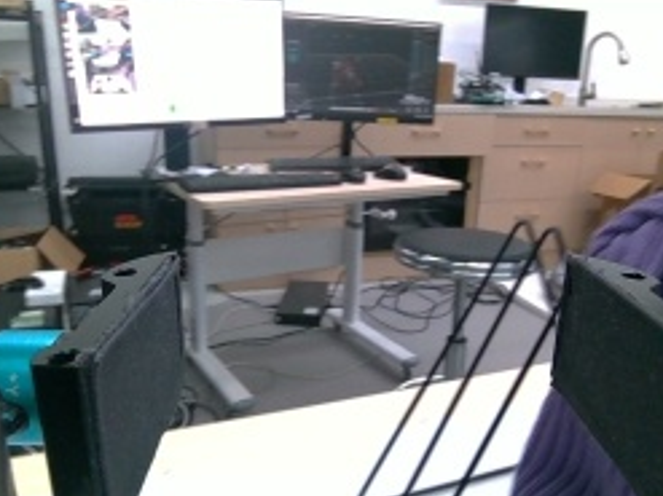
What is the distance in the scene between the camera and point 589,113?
300.9 centimetres

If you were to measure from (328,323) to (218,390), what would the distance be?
692 mm

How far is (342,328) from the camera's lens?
2201mm

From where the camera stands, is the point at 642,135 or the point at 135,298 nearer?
the point at 135,298

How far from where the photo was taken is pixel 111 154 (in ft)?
9.542

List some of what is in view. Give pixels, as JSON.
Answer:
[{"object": "black wire stand", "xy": [457, 400]}]

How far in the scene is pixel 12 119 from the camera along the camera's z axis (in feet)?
9.131

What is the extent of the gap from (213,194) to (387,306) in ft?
4.244

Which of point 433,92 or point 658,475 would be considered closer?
point 658,475

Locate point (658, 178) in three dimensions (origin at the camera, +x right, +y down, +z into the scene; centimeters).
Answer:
(154.8, -32.9, 280.5)

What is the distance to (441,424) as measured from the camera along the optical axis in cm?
31.9

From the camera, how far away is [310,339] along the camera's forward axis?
2.184 m

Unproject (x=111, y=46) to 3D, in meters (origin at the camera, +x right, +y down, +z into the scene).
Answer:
(-0.570, -0.519, 1.500)

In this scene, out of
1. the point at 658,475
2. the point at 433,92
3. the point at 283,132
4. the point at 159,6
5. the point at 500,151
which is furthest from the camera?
the point at 500,151

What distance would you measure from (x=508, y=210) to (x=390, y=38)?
54.31 inches

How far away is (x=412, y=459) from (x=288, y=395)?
1420mm

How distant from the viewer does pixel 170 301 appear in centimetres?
9.7

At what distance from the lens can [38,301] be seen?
144.9 centimetres
